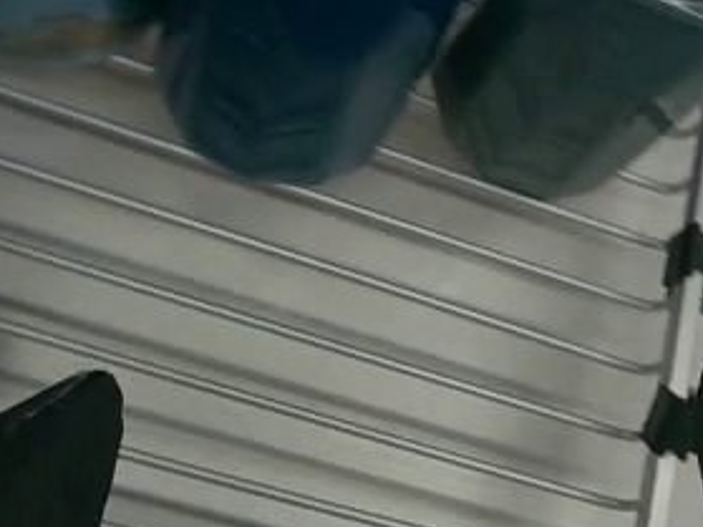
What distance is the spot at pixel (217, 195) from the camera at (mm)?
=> About 365 millimetres.
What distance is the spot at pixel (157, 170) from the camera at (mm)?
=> About 363 millimetres.
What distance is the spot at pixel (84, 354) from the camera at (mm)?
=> About 340 millimetres.
